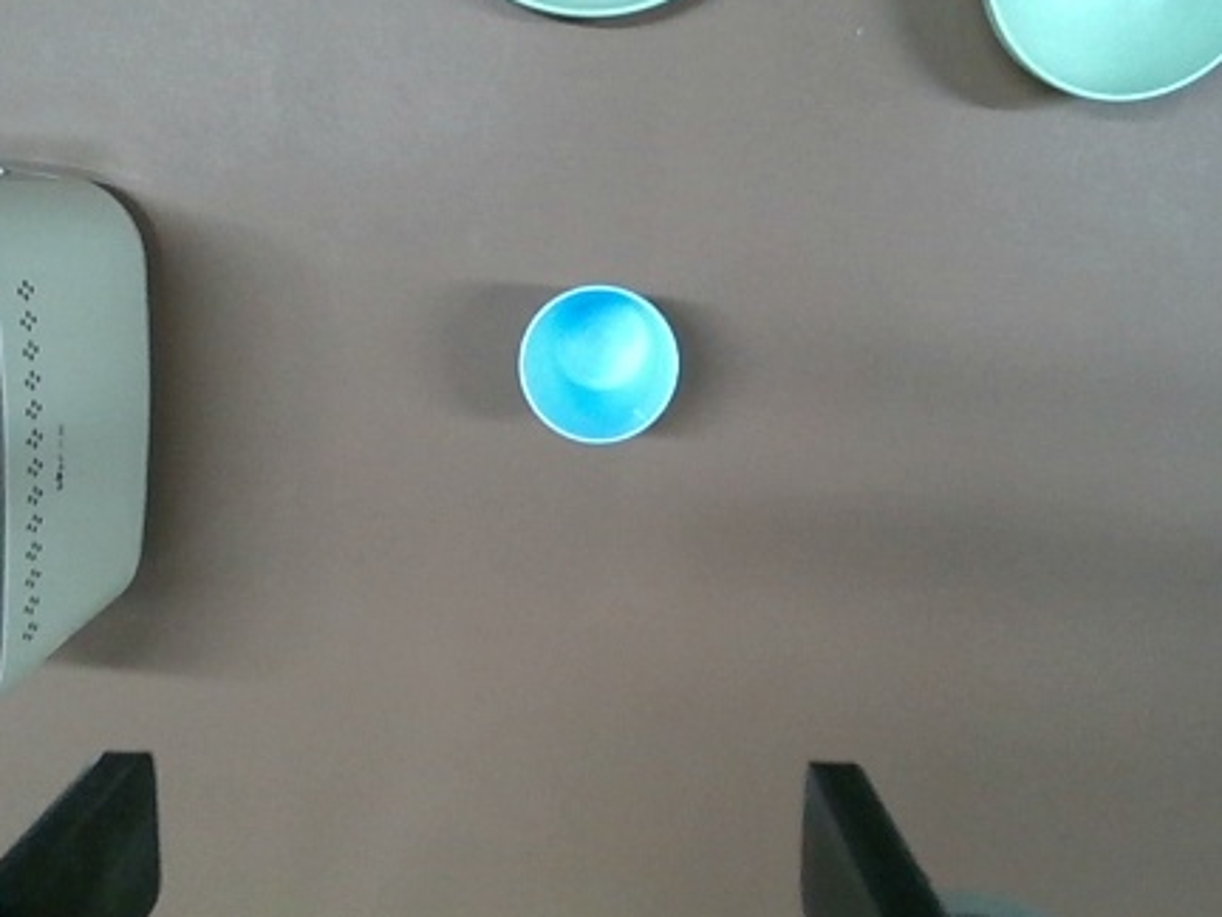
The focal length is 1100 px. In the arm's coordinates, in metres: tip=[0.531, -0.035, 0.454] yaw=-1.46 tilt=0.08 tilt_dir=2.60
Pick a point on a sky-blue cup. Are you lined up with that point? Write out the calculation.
Sky-blue cup: at (595, 352)
Where the gripper would land: (574, 397)
Offset right in the image ≈ 0.010 m
Offset up in the image ≈ 0.022 m
Image right, in the arm's axes = (cos(yaw), sin(yaw)) = (cos(-1.46), sin(-1.46)) = (0.111, -0.994)
Image up, in the arm's axes = (-sin(yaw), cos(yaw)) = (0.994, 0.111)
Move = offset right × image right + offset up × image up = 0.010 × (0.111, -0.994) + 0.022 × (0.994, 0.111) = (0.023, -0.007) m
Target = tip + move = (0.531, -0.035) + (0.023, -0.007) = (0.554, -0.042) m
Length of the move = √(0.023² + (-0.007)²) = 0.024 m
Lined up (within 0.02 m)? 0.024 ≥ 0.02, so no
